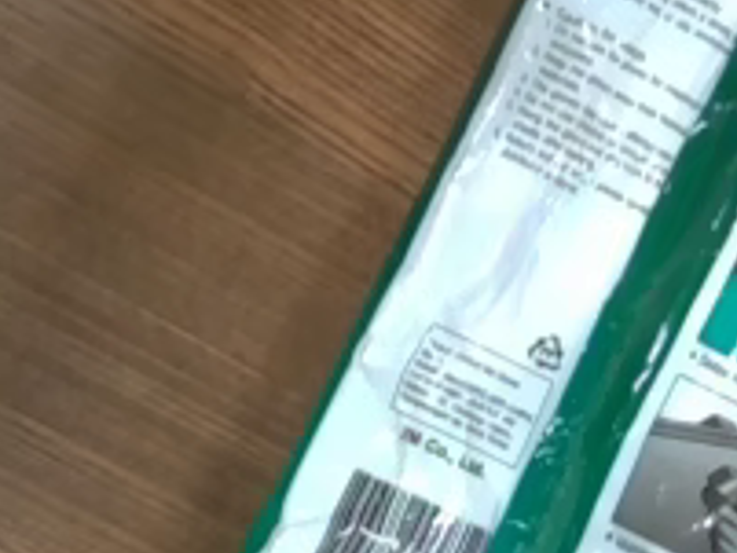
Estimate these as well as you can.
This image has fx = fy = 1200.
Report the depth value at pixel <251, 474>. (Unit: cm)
29.2 cm
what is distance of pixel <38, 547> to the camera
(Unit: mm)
287 mm
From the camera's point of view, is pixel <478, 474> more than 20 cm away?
yep
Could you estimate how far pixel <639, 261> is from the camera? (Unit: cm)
28.9 cm
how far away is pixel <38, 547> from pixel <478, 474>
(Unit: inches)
4.1 in
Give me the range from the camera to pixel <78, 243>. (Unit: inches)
11.1 in
